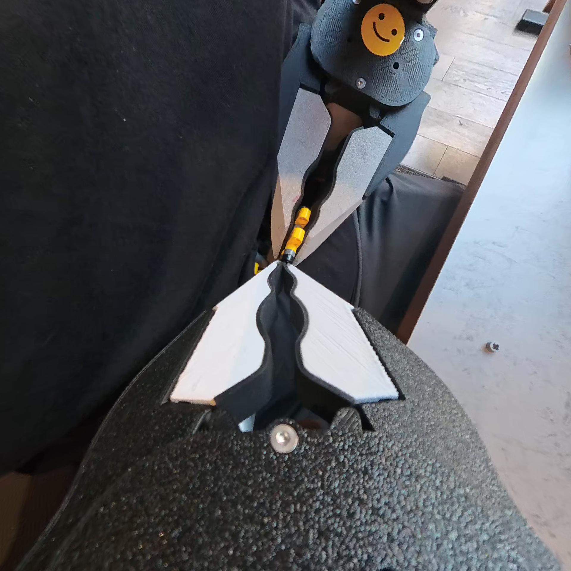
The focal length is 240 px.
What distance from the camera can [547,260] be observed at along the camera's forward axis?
189mm

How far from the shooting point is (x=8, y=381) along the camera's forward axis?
0.271 ft

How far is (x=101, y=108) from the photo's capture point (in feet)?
0.266

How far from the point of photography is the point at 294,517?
41mm

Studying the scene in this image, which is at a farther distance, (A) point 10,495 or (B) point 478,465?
(A) point 10,495

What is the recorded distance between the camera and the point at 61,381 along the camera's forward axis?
9.6 cm

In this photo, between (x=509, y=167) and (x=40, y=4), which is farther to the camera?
(x=509, y=167)

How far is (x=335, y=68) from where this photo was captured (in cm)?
13.7

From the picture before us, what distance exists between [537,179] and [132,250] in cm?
31.1

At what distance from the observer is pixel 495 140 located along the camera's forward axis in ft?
0.760

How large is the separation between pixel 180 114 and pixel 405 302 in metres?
0.260

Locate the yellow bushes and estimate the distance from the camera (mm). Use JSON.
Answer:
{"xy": [298, 230], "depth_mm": 154}

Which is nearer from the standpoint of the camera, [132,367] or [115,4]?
[115,4]

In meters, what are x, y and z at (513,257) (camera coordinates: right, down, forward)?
(0.182, -0.022, 0.191)

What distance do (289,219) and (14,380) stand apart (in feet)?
0.462

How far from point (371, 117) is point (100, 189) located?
0.491 ft

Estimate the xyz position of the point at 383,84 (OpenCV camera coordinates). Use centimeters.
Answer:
(5.8, -11.8, 14.1)

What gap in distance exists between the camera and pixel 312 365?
0.239 ft
